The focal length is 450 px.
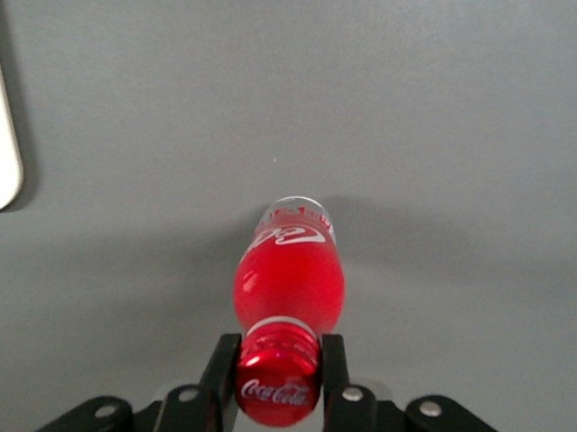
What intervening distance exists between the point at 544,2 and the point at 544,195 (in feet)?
0.46

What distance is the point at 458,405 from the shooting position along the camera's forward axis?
101mm

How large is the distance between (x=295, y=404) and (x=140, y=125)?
26.4 cm

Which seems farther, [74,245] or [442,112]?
[74,245]

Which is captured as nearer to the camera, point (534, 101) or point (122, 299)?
point (534, 101)

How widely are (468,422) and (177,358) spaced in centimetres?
32.2

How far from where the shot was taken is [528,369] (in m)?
0.37

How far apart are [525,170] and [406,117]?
3.98 inches

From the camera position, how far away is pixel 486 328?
1.198 feet

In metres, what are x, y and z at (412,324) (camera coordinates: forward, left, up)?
(0.367, -0.101, -0.089)

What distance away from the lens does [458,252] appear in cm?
35.1

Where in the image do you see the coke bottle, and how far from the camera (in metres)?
[286,281], 0.179 metres

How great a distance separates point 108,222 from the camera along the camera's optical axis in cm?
35.7

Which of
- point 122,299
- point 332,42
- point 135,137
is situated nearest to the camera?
point 332,42

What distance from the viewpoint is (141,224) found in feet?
1.17

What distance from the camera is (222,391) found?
0.12m

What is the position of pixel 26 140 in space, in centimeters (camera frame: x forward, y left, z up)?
(34.5, 19.9, 5.8)

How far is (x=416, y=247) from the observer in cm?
35.2
